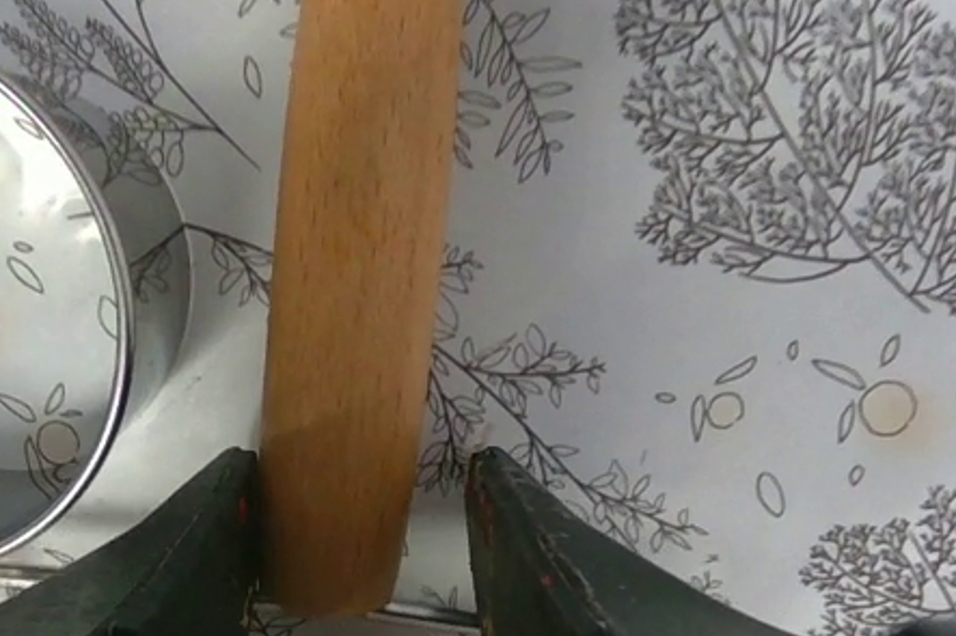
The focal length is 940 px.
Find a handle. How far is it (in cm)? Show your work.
Pixel: (367, 143)
Edge pixels: (273, 274), (436, 290)
Size in the image = √((436 - 273)² + (290 - 274)²) = 164 px
True size ≈ 2.3 cm
Depth = focal length · true size / size in the image = 940 · 2.3 / 164 = 13.2 cm
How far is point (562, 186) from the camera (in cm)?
14.4
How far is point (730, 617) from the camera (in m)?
0.081
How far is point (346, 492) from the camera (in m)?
0.134
